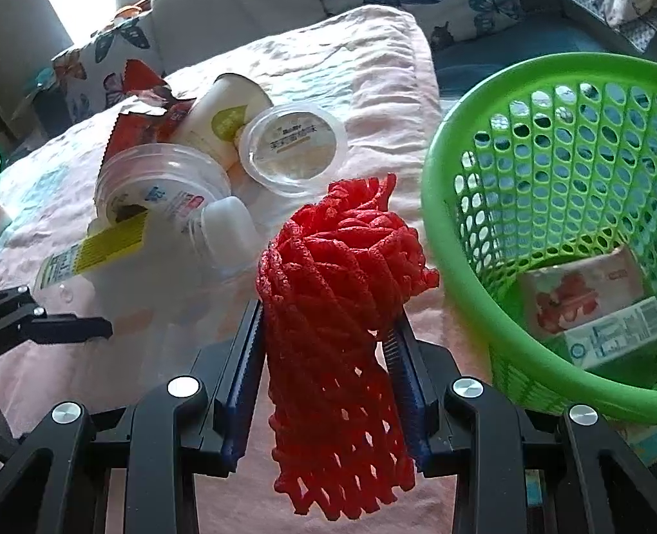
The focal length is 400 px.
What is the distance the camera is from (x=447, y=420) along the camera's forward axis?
75 mm

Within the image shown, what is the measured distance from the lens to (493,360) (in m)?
0.161

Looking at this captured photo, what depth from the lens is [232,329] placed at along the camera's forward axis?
21.6cm

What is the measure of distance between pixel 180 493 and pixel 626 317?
37.2 cm

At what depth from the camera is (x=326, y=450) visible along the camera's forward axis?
0.102 m

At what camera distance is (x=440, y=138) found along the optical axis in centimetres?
22.5

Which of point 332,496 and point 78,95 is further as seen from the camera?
point 78,95

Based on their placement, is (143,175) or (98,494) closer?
(98,494)

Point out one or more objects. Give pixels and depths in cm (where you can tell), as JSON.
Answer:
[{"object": "paper cup", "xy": [225, 111], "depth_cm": 28.0}, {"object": "lidded cup", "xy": [292, 148], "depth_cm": 24.6}, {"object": "carton", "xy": [592, 305], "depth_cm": 31.9}, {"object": "red foam net sleeve", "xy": [340, 311]}, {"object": "clear tub", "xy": [160, 181]}]

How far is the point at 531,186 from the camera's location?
0.315m

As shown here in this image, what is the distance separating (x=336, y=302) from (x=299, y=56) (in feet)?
1.405

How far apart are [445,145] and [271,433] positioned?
0.184m

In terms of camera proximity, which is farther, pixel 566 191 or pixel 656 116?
pixel 566 191

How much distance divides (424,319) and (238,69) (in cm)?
44.7

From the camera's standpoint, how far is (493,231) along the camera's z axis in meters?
0.328

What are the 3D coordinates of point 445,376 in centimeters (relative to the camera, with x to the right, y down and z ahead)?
(2.7, 2.6, 8.7)

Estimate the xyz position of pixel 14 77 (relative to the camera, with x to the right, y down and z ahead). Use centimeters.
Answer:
(-159.0, -87.6, 135.2)

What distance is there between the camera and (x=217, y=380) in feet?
0.275
